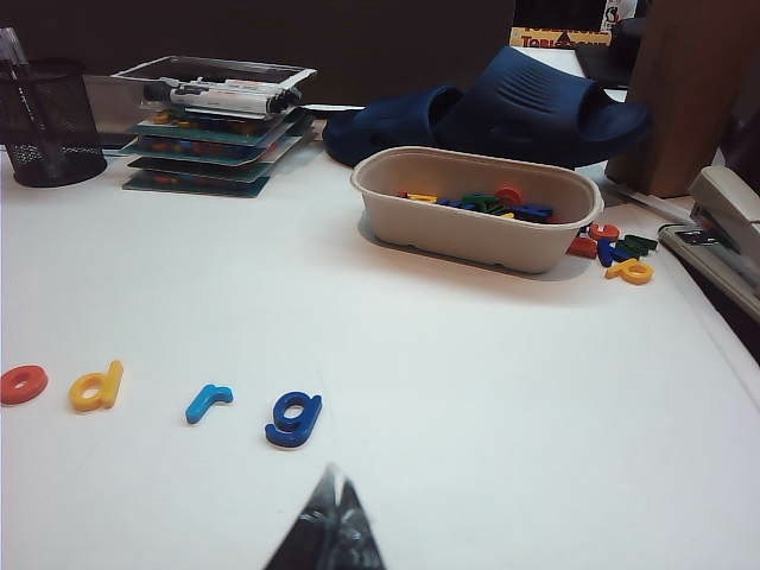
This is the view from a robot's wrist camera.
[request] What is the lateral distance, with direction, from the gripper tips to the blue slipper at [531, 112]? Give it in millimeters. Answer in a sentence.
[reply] Relative to the jaws, the side-to-side position of the blue slipper at [531, 112] is 124 millimeters to the right.
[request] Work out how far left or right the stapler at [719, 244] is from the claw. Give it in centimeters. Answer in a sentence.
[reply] The left-right offset of the stapler at [719, 244] with respect to the end effector is 26.0 centimeters to the right.
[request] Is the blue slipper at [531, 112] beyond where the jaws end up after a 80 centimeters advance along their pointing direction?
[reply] nope
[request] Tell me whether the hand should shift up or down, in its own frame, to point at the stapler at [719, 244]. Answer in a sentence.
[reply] For pointing at the stapler at [719, 244], the required vertical shift in the gripper frame is down.
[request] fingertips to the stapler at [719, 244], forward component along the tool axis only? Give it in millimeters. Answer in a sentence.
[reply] To be level with the stapler at [719, 244], the gripper must still advance 318 millimeters.
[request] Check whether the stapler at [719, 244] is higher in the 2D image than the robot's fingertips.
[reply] Yep.
